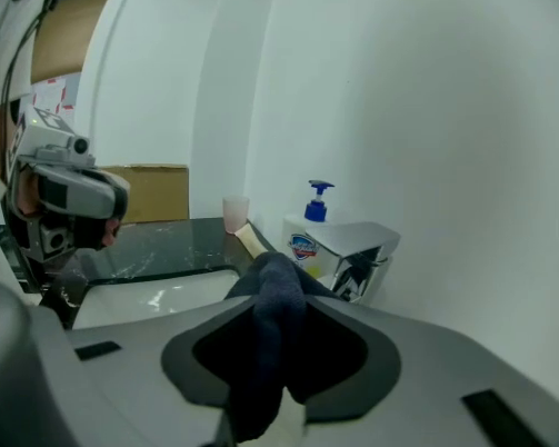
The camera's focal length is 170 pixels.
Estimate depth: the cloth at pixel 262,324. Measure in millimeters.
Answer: 88 millimeters
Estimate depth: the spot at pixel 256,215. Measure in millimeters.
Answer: 562 millimeters
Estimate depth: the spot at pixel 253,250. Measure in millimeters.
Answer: 382 millimeters
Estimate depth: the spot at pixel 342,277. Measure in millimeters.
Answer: 162 millimeters
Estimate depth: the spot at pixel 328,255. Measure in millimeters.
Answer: 218 millimeters
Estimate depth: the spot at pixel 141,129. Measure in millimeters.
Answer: 617 millimeters
